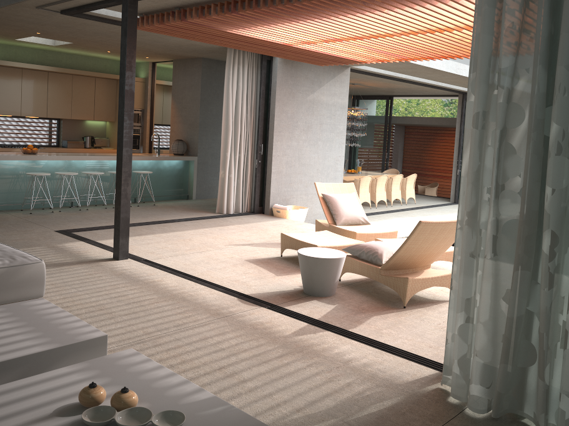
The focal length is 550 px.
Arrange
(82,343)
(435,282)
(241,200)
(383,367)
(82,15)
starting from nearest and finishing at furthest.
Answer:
1. (82,343)
2. (383,367)
3. (435,282)
4. (82,15)
5. (241,200)

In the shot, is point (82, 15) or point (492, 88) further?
point (82, 15)

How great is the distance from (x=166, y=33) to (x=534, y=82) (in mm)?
5554

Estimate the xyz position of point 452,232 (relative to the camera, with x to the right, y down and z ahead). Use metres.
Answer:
(1.58, 0.18, 5.24)

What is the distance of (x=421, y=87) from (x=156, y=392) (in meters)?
13.8

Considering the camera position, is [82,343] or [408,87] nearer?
[82,343]

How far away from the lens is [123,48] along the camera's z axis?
19.1ft

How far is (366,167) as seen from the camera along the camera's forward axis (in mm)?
19360

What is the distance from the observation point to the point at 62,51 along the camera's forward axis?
11390 millimetres

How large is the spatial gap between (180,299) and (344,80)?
7.50 m

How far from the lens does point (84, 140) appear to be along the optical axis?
478 inches

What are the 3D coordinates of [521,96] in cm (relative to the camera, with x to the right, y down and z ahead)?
(133, -65, 307)

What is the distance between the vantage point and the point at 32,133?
1162 centimetres

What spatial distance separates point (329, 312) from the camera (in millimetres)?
4883

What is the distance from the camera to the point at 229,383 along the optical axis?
339 centimetres

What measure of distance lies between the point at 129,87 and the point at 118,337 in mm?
2995

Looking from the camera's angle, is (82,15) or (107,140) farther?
(107,140)

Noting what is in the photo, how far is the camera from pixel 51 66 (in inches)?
454

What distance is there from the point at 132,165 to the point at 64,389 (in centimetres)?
826

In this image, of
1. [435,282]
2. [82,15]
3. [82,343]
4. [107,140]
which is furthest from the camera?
[107,140]

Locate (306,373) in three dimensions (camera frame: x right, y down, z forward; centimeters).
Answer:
(14, 101, 360)

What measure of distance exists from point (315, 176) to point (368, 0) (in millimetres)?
6145

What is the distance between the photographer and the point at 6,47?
10804 mm
